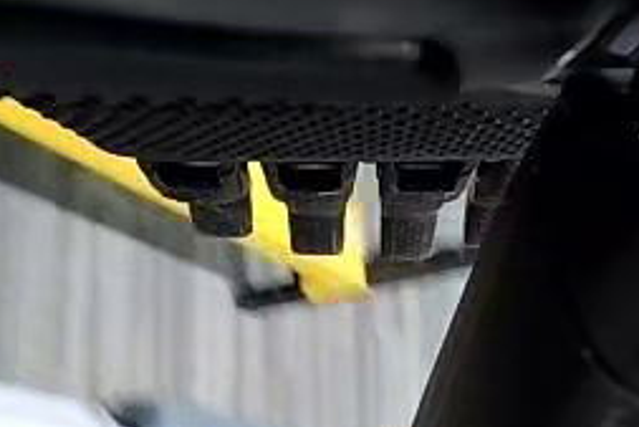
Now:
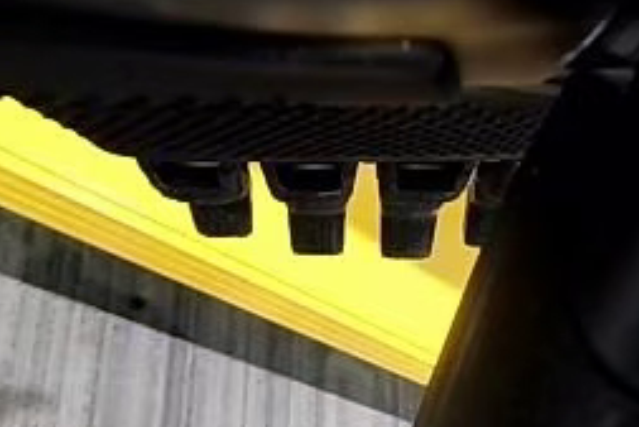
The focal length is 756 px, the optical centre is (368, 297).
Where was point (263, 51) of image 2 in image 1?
on the gripper
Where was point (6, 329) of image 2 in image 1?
out of view
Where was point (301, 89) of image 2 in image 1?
on the gripper
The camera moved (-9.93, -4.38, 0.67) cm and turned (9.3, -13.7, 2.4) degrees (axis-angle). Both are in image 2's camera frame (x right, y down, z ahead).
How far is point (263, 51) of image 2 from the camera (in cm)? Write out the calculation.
In image 1: it moves with the camera, so can't triangulate
Estimated depth ~ 6.6 cm
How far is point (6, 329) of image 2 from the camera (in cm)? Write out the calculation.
In image 1: out of view, so can't triangulate
Estimated depth ~ 59.9 cm
